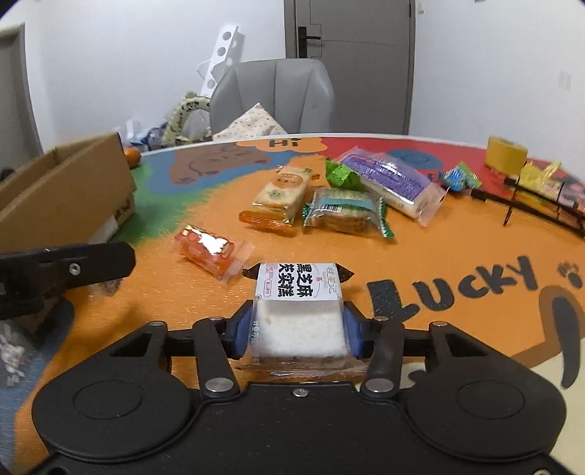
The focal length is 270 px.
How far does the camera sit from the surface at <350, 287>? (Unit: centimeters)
about 18.9 centimeters

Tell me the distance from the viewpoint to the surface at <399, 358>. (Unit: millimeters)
about 69 millimeters

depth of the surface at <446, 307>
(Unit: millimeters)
about 168 millimeters

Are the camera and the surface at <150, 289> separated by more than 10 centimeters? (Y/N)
Y

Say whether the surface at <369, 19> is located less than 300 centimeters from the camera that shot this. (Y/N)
Y

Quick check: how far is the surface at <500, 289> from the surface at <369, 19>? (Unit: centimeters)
about 192.4 centimeters

